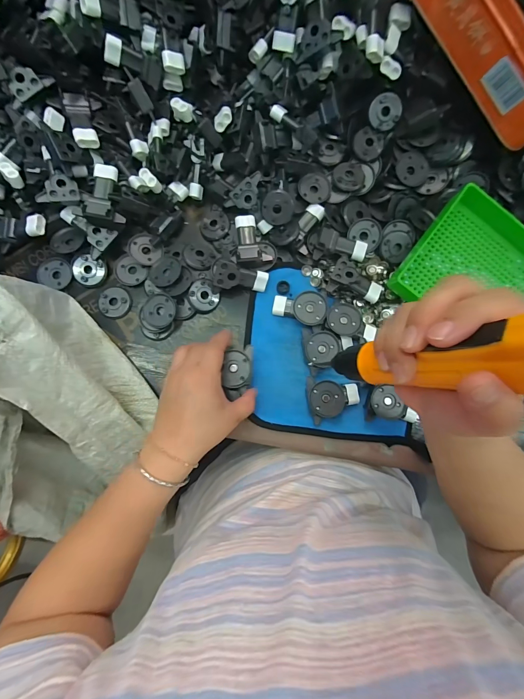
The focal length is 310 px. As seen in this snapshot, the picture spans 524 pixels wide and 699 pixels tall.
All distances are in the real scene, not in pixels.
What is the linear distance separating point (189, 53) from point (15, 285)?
347mm

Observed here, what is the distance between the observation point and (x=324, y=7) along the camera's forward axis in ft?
1.11

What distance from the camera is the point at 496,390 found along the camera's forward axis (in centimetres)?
13.5

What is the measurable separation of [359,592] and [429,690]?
55mm

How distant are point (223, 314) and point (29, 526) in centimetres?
54.0

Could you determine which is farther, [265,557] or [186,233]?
[186,233]

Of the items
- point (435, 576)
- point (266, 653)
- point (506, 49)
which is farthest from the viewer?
point (506, 49)

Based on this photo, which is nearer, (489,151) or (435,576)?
(435,576)

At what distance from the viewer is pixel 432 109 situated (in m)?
0.36

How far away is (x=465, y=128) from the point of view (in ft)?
1.22

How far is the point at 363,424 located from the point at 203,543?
0.724ft

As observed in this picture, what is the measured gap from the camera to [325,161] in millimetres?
403

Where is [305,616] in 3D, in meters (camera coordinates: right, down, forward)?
(0.029, 0.176, 0.203)

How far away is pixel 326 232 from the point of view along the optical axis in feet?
1.27

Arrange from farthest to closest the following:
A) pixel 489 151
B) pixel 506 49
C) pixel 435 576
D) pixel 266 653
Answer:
pixel 489 151 > pixel 506 49 > pixel 435 576 > pixel 266 653

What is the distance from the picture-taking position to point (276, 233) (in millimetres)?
402

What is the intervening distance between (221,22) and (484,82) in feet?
0.94

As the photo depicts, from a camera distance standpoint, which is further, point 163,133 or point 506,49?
point 163,133

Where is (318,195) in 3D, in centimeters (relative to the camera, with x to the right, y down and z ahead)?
(7.4, -20.2, 40.4)

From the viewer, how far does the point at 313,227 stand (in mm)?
404

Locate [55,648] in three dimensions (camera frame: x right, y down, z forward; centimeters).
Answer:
(-14.6, 21.1, 21.7)

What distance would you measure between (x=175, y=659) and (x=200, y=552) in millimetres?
76

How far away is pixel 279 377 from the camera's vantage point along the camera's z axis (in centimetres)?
38.3
